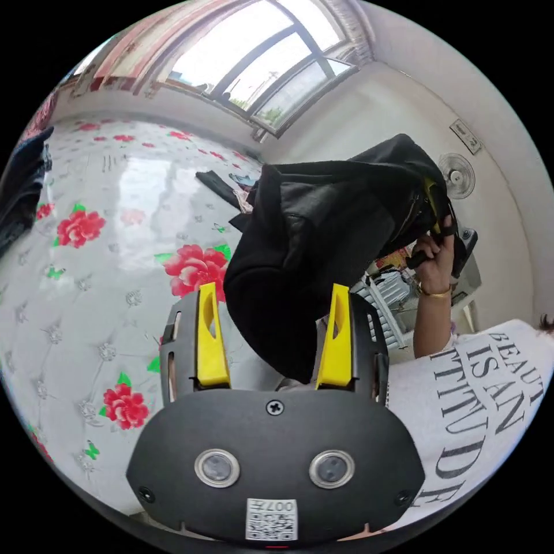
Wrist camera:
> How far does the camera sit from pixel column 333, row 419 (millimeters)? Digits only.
41
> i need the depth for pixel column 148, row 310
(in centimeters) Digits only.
24.8
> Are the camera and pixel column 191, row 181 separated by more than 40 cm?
yep
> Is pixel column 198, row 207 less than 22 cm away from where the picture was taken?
nope
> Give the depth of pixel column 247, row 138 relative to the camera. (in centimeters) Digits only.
155.6
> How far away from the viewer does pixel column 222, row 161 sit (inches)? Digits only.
39.4
